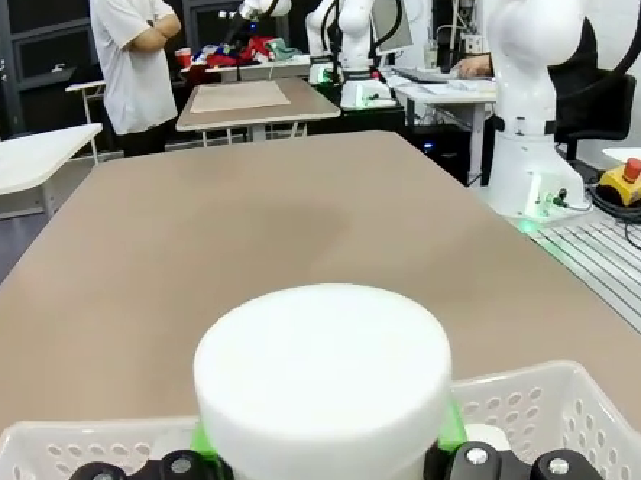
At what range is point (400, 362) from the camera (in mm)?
104

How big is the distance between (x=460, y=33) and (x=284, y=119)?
3526 millimetres

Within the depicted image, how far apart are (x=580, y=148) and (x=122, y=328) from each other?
12.682 feet

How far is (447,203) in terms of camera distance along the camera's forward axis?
2.148 ft

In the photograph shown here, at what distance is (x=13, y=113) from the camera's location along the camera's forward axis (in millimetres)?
4475

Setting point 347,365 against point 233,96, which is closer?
point 347,365

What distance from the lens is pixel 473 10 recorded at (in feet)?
15.020

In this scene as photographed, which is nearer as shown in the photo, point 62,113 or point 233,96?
point 233,96

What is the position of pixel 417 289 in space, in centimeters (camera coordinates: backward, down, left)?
(-46.5, 4.5, -8.7)

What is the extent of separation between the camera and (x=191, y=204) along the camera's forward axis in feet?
2.329

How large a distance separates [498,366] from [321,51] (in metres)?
2.660

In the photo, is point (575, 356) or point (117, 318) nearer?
point (575, 356)

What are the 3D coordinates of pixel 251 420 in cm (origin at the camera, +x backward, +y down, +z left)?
(-9.1, 3.3, 1.3)

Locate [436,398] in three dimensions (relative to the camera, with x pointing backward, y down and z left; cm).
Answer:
(-9.7, 3.1, -2.2)

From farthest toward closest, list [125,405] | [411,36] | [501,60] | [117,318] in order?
[411,36] → [501,60] → [117,318] → [125,405]

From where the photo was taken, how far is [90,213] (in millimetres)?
712

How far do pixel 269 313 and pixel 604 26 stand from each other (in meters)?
3.783

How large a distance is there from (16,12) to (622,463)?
5552 mm

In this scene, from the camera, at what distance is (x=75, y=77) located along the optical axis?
13.895ft

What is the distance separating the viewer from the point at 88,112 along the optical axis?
171.83 inches

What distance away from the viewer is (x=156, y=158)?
0.964 meters

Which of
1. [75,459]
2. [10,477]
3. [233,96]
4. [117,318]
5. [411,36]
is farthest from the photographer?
[411,36]

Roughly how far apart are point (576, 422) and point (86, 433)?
0.230m
